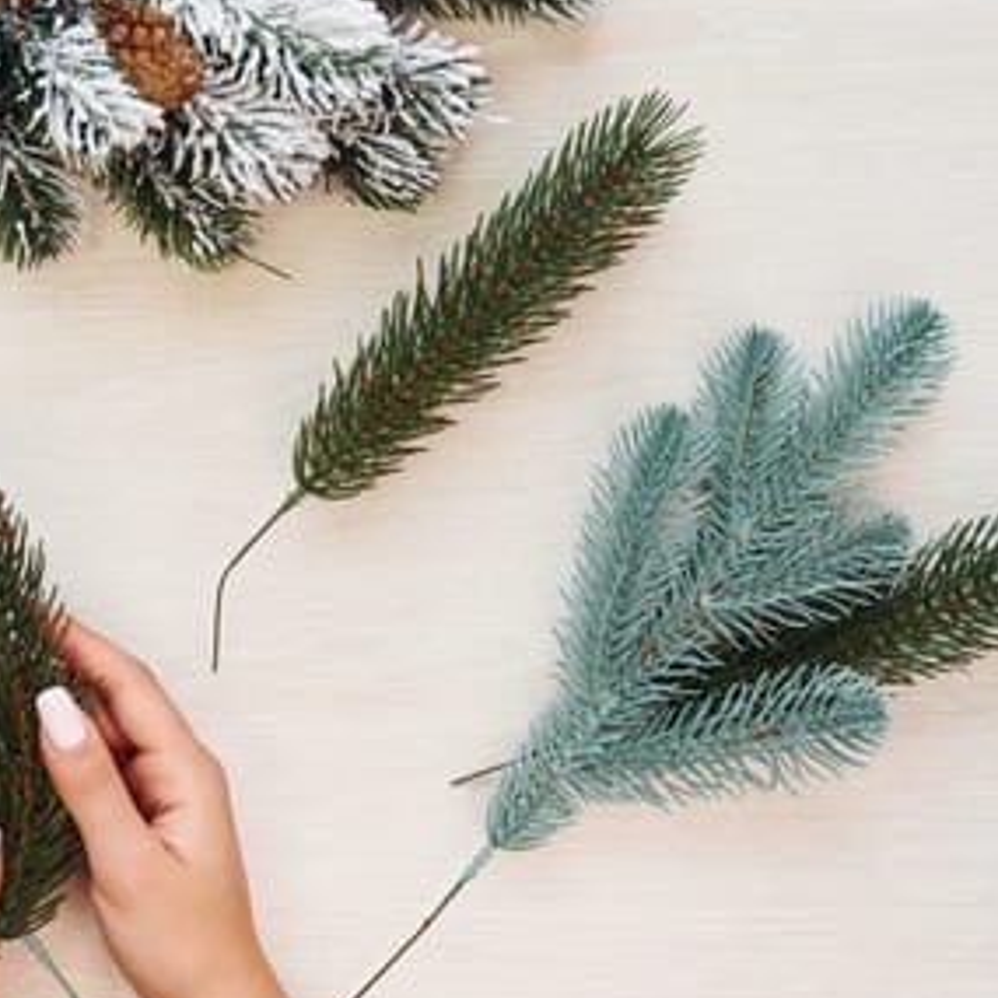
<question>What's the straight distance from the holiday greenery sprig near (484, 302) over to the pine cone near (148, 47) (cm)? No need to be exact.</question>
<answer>13 centimetres.</answer>
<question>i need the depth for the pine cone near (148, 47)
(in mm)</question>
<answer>810 millimetres.</answer>
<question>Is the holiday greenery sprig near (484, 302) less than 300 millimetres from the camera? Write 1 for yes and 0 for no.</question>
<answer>0</answer>
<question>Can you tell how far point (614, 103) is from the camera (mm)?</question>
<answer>877 millimetres.</answer>
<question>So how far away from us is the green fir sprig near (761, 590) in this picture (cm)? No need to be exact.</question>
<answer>82 centimetres.</answer>
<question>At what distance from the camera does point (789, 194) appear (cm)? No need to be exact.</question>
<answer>88 centimetres.</answer>
